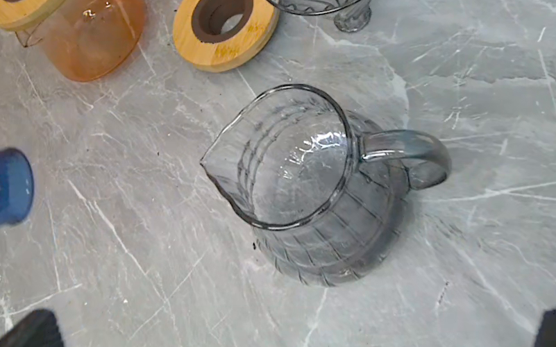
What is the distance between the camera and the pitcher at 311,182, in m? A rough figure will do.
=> It's about 0.35 m away.
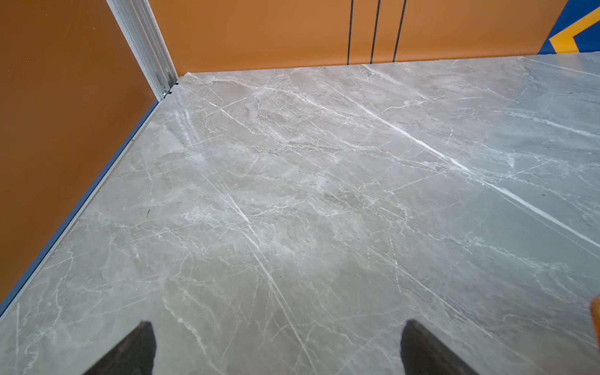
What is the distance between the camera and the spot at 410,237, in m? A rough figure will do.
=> It's about 0.22 m away.
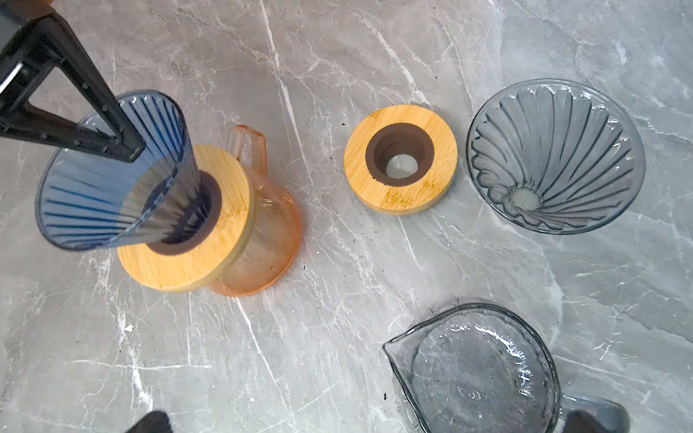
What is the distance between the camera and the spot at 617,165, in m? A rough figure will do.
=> It's about 0.24 m away.
